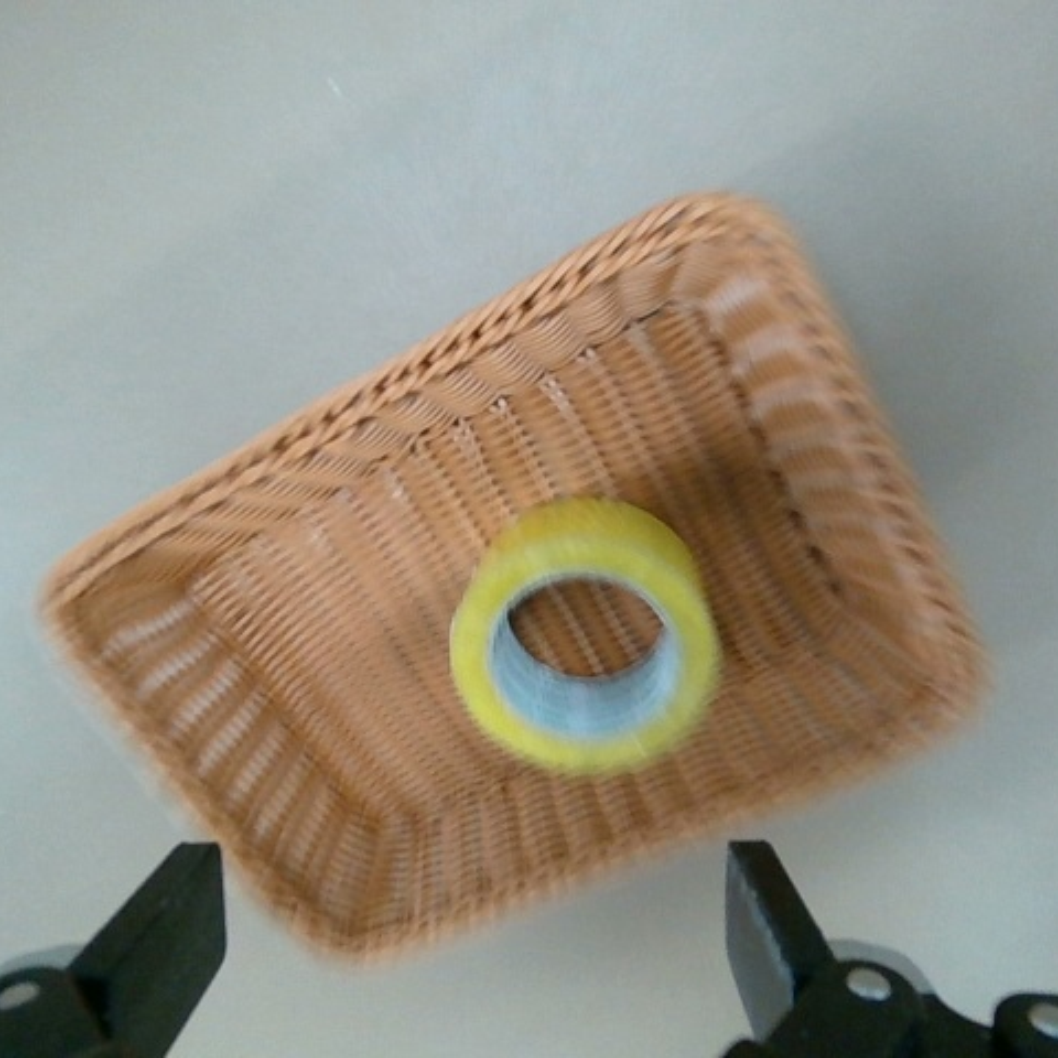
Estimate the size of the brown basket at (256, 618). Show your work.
Physical span ≈ 33.8 cm
Edges: (180, 794), (885, 425)
Span in pixels = sqrt((885 - 180)^2 + (794 - 425)^2) = 796 px
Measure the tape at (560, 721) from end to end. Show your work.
Physical span ≈ 11.9 cm
Edges: (531, 758), (652, 516)
Span in pixels = sqrt((652 - 531)^2 + (758 - 516)^2) = 271 px
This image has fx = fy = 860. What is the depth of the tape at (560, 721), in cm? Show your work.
Distance = focal length * physical span / span in pixels = 860 * 11.9 / 271 = 37.8 cm
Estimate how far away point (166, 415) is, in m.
0.39
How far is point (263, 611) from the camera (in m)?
0.42
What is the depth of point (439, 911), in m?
0.41
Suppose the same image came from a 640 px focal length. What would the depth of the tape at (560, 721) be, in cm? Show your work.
Distance = focal length * physical span / span in pixels = 640 * 11.9 / 271 = 28.1 cm
